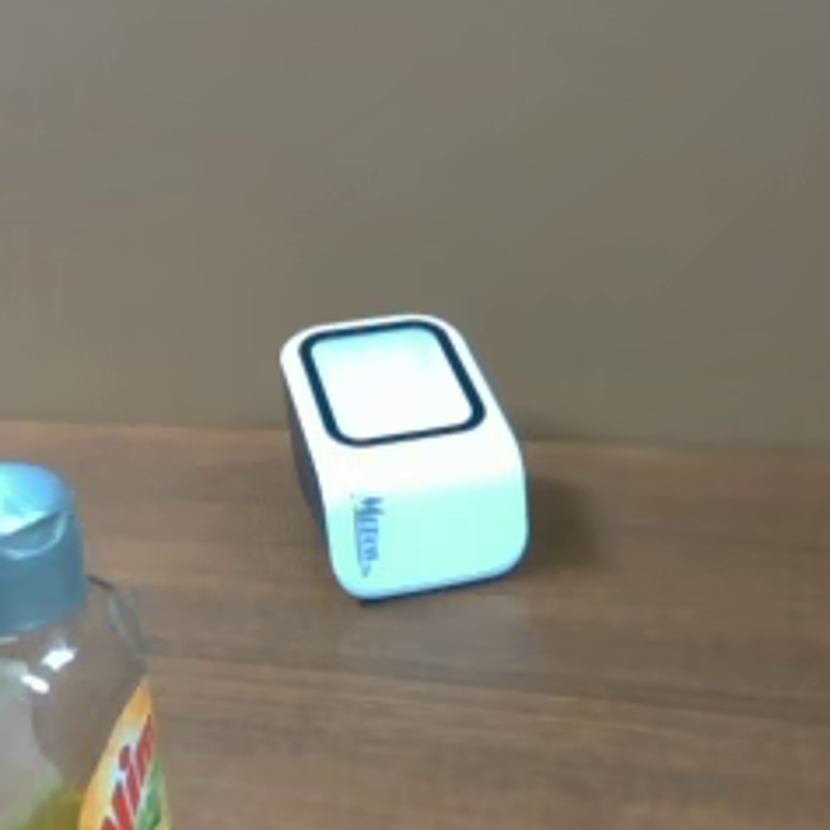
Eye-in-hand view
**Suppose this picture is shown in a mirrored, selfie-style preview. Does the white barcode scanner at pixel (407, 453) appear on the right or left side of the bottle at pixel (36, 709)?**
left

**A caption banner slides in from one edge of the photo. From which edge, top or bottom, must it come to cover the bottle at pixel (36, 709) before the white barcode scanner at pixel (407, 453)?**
bottom

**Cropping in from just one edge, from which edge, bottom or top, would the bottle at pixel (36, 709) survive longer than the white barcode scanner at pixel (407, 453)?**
top

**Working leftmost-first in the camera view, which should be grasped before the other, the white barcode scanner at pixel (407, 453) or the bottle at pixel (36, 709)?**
the bottle

